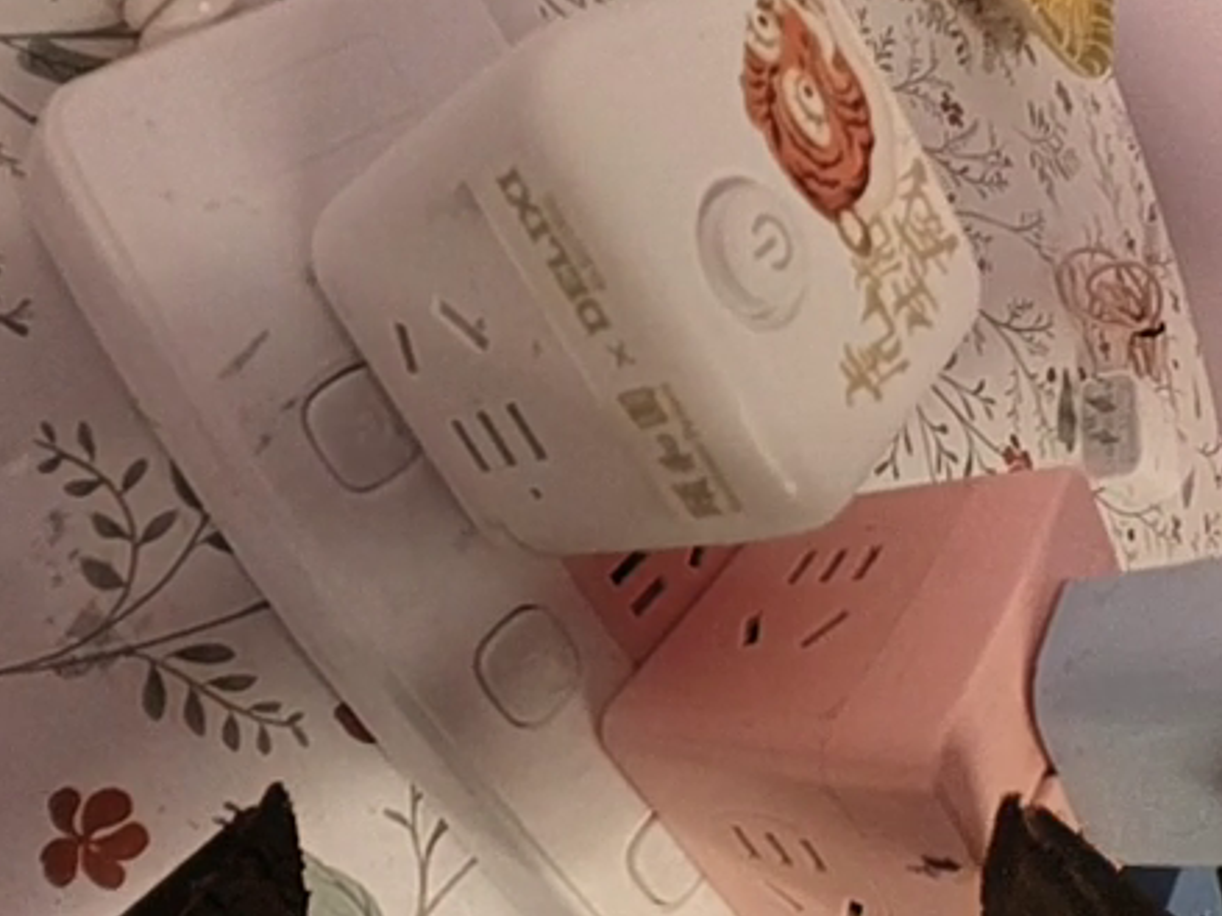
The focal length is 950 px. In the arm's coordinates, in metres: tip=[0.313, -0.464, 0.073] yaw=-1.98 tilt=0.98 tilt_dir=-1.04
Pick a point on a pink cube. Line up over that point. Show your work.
Pink cube: at (828, 730)
Going straight down, the gripper lands at: (440, 811)
Error right in the picture ≈ 0.023 m
Error up in the picture ≈ 0.014 m
Picture right, in the arm's axes = (cos(yaw), sin(yaw)) = (cos(-1.98), sin(-1.98)) = (-0.398, -0.917)
Picture up, in the arm's axes = (-sin(yaw), cos(yaw)) = (0.917, -0.398)
Move = error right × picture right + error up × picture up = 0.023 × (-0.398, -0.917) + 0.014 × (0.917, -0.398) = (0.004, -0.027) m
New position = tip + move = (0.313, -0.464) + (0.004, -0.027) = (0.317, -0.491) m
Length of the move = √(0.004² + (-0.027)²) = 0.027 m
Already lined up (within 0.02 m)? 0.027 ≥ 0.02, so no
